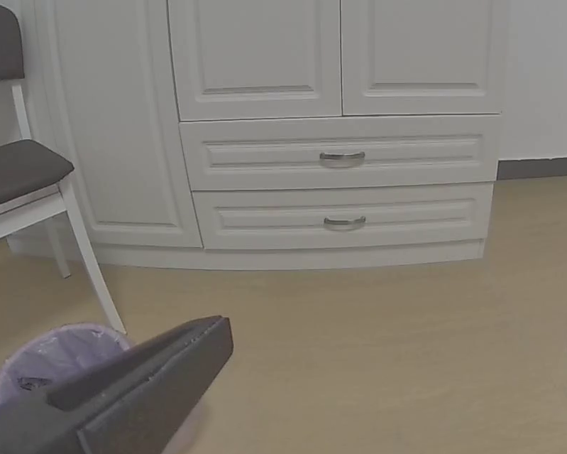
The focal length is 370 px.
From where the picture was taken, the spot at pixel [209, 99] is about 856 mm away.
From where the picture was taken, the spot at pixel [109, 187] is about 1037 mm away.
From where the picture was taken, the spot at pixel [566, 61] is about 1068 mm away.
From where the picture was taken, the spot at pixel [406, 365] is about 749 mm away.
From where the picture was taken, the spot at pixel [233, 101] is about 850 mm away.
From where the picture was taken, the spot at pixel [492, 173] is about 829 mm away.
Relative to the camera, the spot at pixel [503, 187] sits at a depth of 1341 mm.
